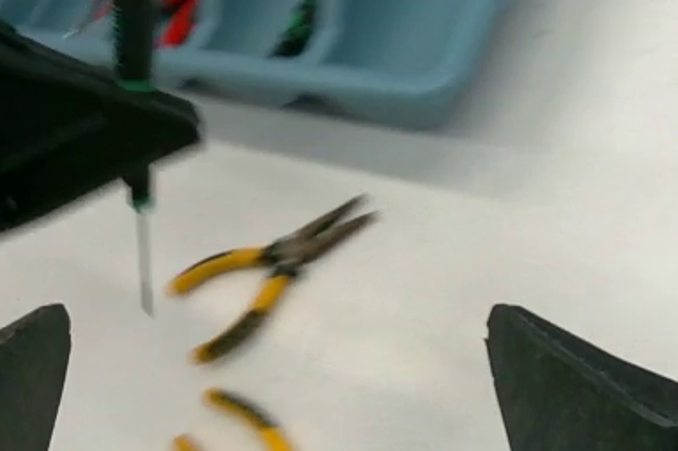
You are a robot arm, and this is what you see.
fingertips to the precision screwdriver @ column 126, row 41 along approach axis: 14 cm
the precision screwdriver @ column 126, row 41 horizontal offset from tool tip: left: 5 cm
